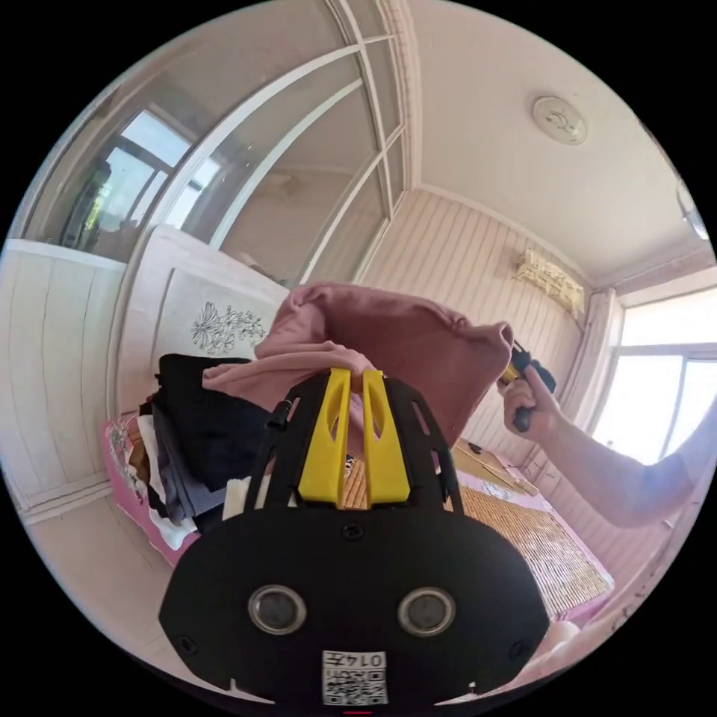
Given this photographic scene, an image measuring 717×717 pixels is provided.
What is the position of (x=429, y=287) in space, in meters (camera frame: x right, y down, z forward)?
(0.696, -0.826, 2.039)

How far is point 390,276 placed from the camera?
208.3 cm

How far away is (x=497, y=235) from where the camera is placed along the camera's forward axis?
1903 mm

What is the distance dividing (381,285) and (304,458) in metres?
2.203

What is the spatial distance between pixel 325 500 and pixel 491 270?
2.614 m

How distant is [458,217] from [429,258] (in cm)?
72.1

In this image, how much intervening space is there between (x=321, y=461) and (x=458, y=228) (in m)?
2.730

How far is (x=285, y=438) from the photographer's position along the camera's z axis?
76 mm

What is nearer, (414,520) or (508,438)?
(414,520)

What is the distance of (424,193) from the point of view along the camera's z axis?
6.467 feet

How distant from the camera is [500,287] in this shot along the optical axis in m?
1.932

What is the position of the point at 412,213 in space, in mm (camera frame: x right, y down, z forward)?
(575, -1760, 2018)

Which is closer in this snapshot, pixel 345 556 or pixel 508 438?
pixel 345 556

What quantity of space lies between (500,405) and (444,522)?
2.363 meters

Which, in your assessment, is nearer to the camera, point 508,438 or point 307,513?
point 307,513

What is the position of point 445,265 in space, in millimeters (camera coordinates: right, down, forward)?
(886, -1083, 2008)

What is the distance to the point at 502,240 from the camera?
189.7 cm

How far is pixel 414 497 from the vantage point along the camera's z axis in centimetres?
6.0

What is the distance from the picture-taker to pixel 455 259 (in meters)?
1.990

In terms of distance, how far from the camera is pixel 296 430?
3.11 inches
